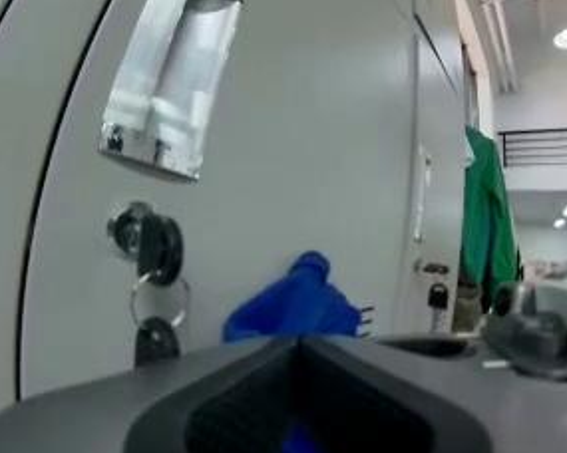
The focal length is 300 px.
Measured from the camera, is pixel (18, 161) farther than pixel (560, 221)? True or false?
false
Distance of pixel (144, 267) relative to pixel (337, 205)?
Estimated: 13.6 centimetres.
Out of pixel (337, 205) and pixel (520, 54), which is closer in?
Going with pixel (337, 205).
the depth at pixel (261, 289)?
It's 15.4 centimetres away.
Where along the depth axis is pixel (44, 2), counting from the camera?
It's roughly 6.8 centimetres from the lens.
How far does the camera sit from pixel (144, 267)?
It's roughly 9.1 centimetres from the lens.
